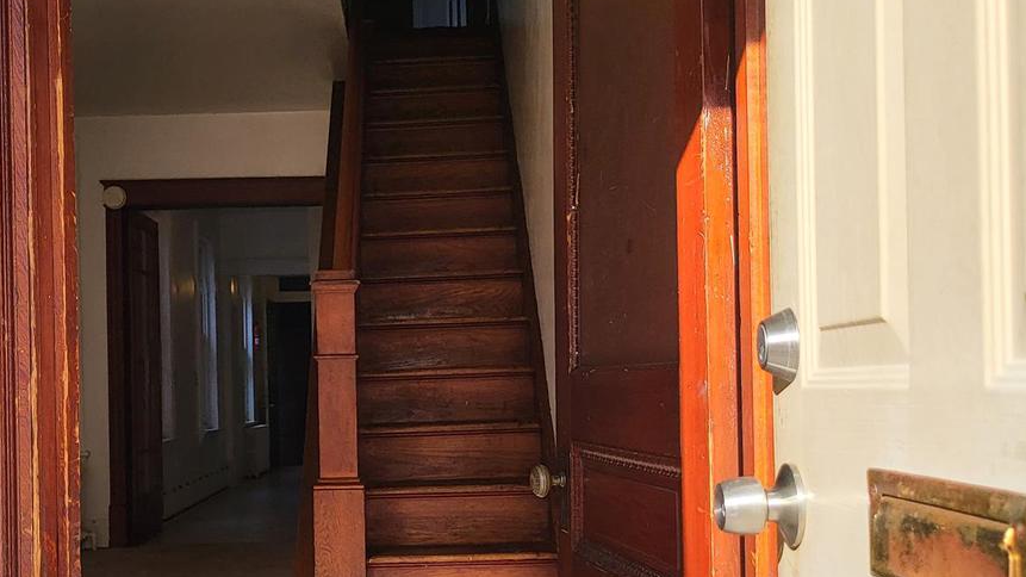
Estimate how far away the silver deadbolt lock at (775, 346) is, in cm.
107.1
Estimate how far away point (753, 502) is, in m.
1.039
